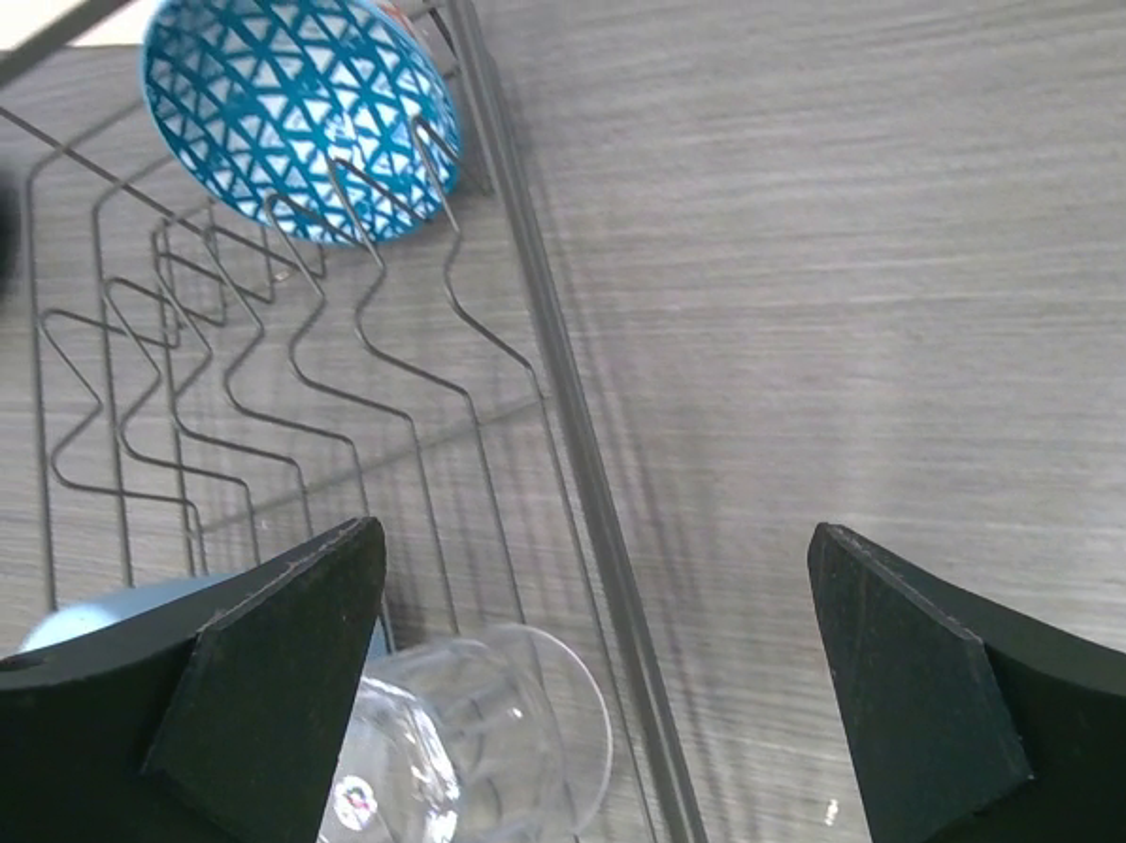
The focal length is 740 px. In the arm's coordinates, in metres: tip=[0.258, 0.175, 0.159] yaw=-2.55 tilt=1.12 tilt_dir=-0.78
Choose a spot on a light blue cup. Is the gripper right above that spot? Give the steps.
Light blue cup: at (261, 89)
Going straight down, the gripper lands at: (736, 573)
Gap right in the picture ≈ -0.176 m
Gap up in the picture ≈ 0.197 m
Picture right, in the arm's axes = (cos(yaw), sin(yaw)) = (cos(-2.55), sin(-2.55)) = (-0.830, -0.558)
Picture up, in the arm's axes = (-sin(yaw), cos(yaw)) = (0.558, -0.830)
Move = gap right × picture right + gap up × picture up = -0.176 × (-0.830, -0.558) + 0.197 × (0.558, -0.830) = (0.256, -0.065) m
Goal = tip + move = (0.258, 0.175) + (0.256, -0.065) = (0.514, 0.110) m
Distance to move = √(0.256² + (-0.065)²) = 0.264 m
Lined up (within 0.02 m)? 0.264 ≥ 0.02, so no
